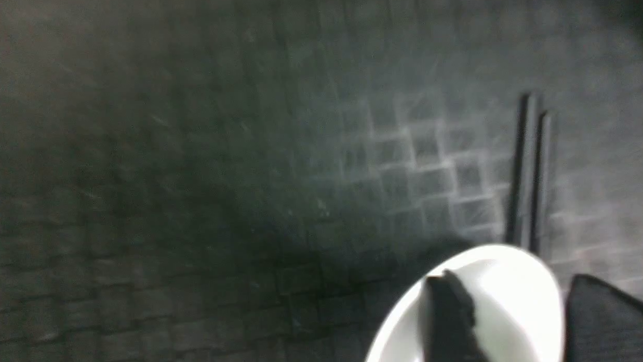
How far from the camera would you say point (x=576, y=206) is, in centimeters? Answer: About 14.1 centimeters
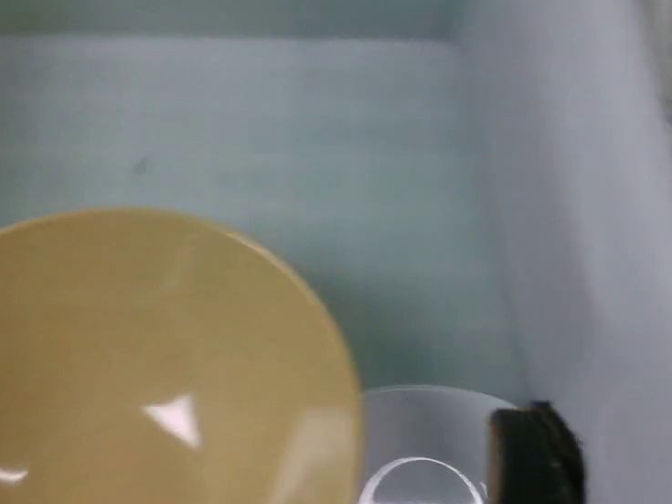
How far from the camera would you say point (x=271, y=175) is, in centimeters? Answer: About 53.2 centimeters
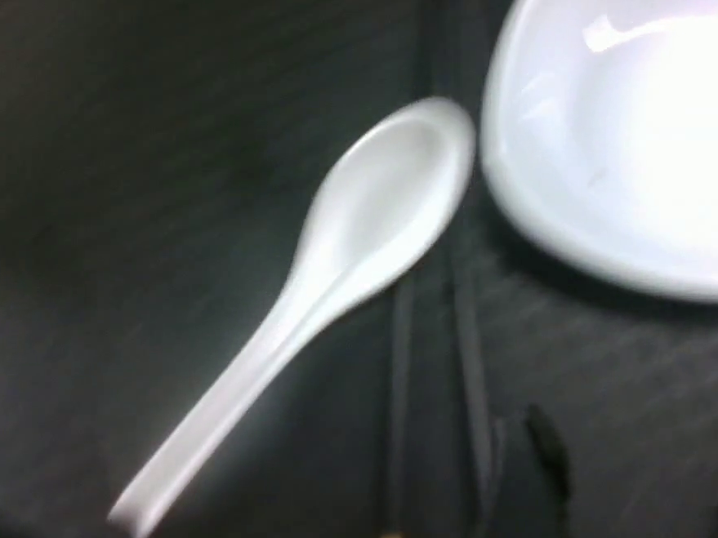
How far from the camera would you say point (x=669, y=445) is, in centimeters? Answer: About 23.2 centimeters
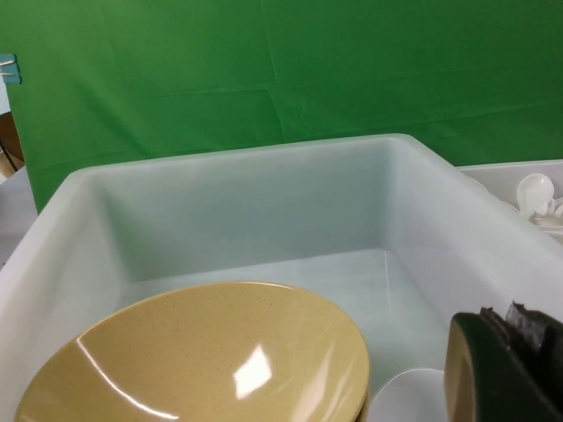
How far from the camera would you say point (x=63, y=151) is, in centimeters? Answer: About 68.1 centimeters
